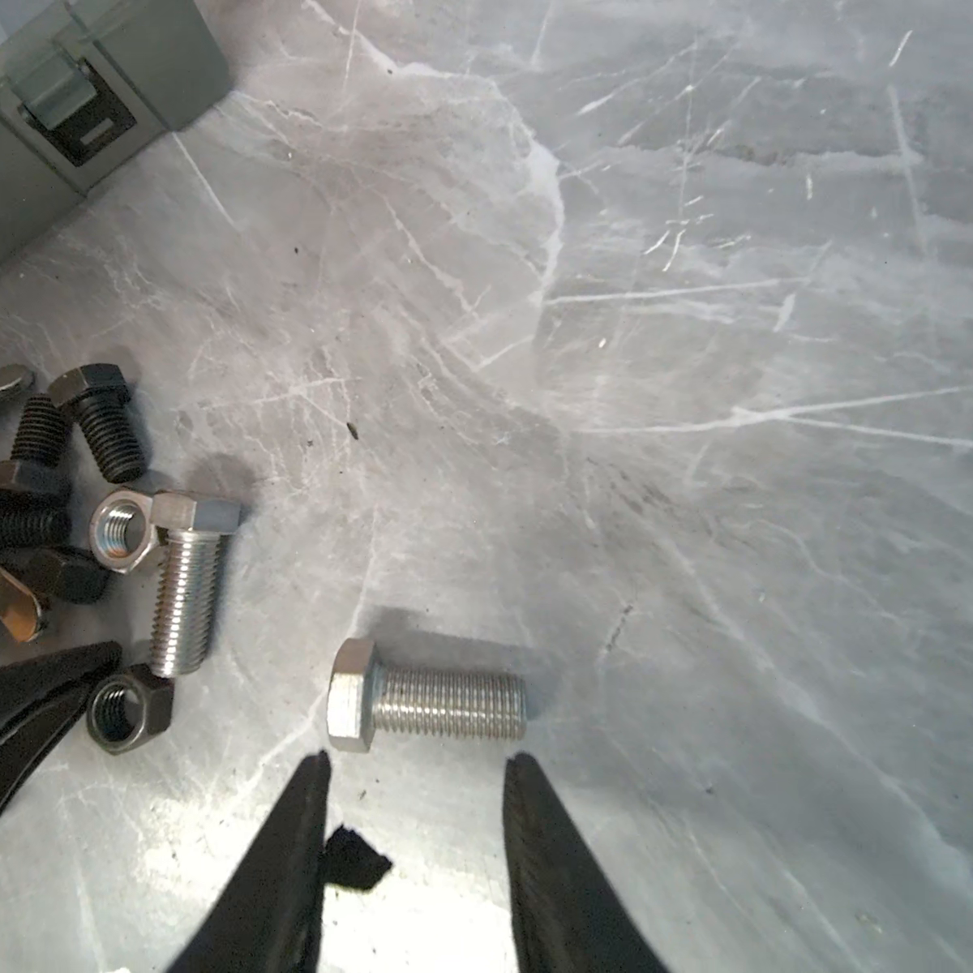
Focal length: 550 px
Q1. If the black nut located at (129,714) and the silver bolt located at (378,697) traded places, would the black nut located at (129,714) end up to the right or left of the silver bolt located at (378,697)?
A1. Right.

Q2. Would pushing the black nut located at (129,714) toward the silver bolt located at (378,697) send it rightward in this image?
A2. Yes.

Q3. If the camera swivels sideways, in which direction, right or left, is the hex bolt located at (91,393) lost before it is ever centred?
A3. Right.

